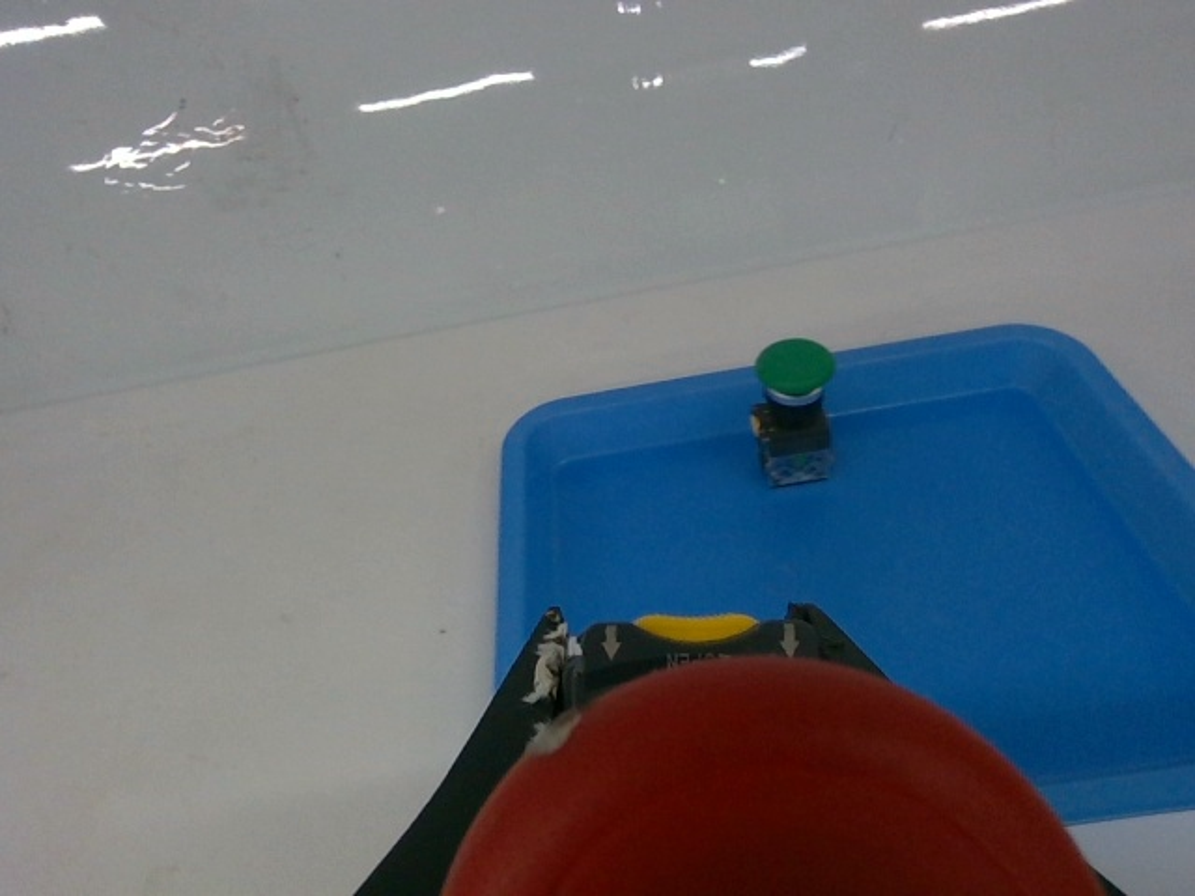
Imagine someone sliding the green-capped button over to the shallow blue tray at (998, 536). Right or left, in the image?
right
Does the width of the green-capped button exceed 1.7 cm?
yep
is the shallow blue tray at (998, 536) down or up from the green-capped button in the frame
down
